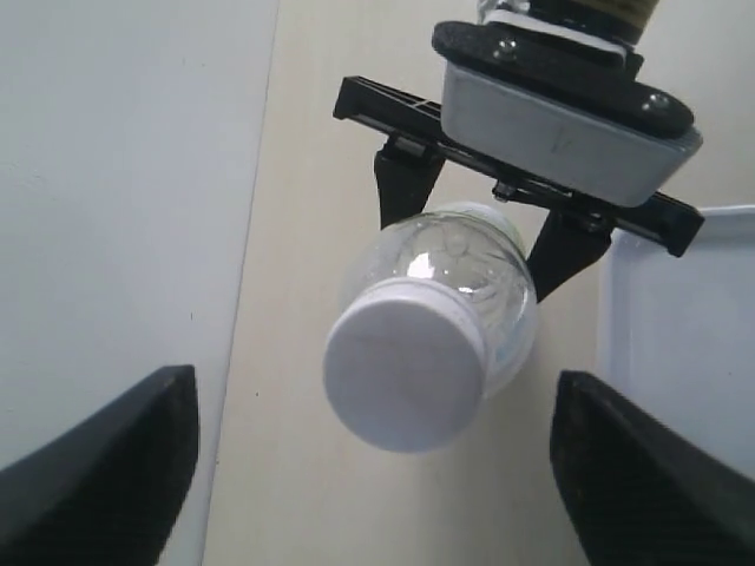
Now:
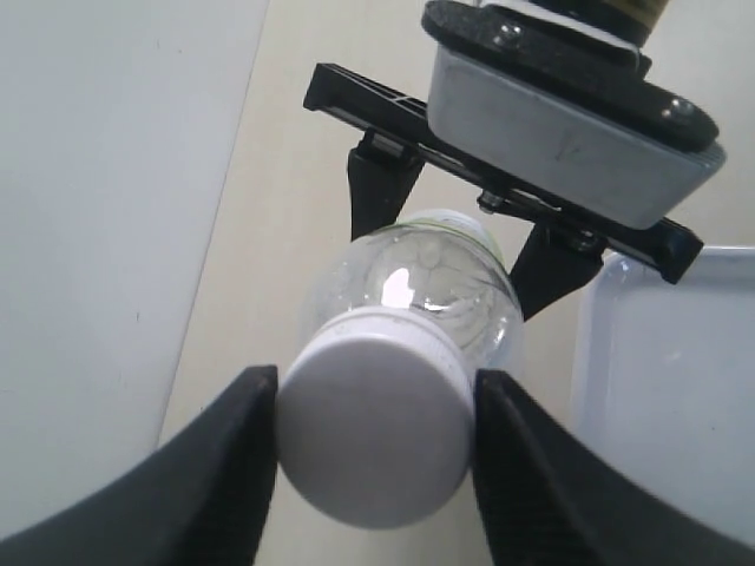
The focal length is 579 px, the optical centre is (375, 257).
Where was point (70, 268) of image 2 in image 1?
[129, 276]
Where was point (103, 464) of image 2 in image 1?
hidden
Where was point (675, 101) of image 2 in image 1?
[653, 96]
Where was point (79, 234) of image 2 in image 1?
[135, 244]
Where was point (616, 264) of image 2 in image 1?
[633, 236]
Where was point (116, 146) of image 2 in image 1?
[159, 162]
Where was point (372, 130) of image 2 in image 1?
[395, 133]
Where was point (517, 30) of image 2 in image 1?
[513, 44]
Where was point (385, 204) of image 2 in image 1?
[410, 198]
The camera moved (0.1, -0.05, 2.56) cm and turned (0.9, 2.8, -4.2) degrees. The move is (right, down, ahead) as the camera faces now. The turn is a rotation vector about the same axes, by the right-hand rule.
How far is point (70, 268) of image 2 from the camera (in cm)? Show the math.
Match in image 1: (129, 276)
Lens distortion: small
With the camera's turn undone = (129, 276) rotated by (-0.9, -2.8, 4.2) degrees = (94, 266)
Shift in x = 94 - 70 = 24 px
Pixels from centre = 94 - 375 = -281 px
Depth = (focal length * move right - pixels from centre * move ahead) / shift = (579 * 0.1 - (-281) * 2.56) / 24 = (57.9 - (-719.36)) / 24 = 777.26 / 24 = 32.4 cm
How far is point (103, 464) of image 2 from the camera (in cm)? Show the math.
Match in image 1: hidden, so can't triangulate
Depth by eye ≈ 32.3 cm
